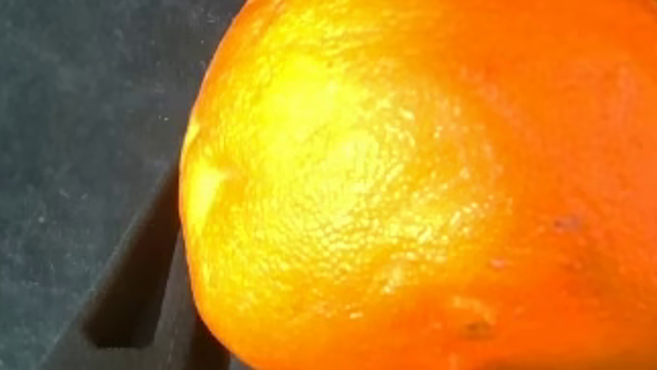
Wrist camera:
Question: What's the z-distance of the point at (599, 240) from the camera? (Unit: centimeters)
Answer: The camera is 6.2 cm from the point at (599, 240).

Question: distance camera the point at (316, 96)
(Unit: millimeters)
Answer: I'd say 68 mm.

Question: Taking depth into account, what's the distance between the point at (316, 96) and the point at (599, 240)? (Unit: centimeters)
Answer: I'd say 3.1 cm.

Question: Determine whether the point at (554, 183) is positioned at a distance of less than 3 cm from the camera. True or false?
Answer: False.

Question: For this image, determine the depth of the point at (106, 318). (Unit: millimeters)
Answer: It's roughly 83 mm from the lens.

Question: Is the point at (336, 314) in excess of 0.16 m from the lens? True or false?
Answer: False.

